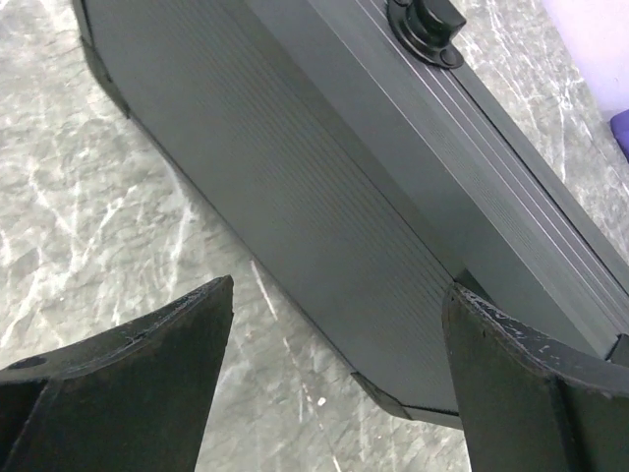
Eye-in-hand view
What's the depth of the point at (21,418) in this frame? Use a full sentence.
The range from the camera to the point at (21,418) is 5.9 cm.

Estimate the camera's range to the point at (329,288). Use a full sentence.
The camera sees the point at (329,288) at a depth of 28.5 cm.

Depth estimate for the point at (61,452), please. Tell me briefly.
The depth at the point at (61,452) is 6.8 cm.

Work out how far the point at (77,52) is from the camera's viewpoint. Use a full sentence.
The z-distance from the camera to the point at (77,52) is 37.0 cm.

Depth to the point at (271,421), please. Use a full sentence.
From the viewpoint of this photo, the point at (271,421) is 33.3 cm away.

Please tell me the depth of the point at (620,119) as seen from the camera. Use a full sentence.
The estimated depth of the point at (620,119) from the camera is 60.4 cm.

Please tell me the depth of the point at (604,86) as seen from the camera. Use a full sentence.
The image puts the point at (604,86) at a depth of 63.6 cm.

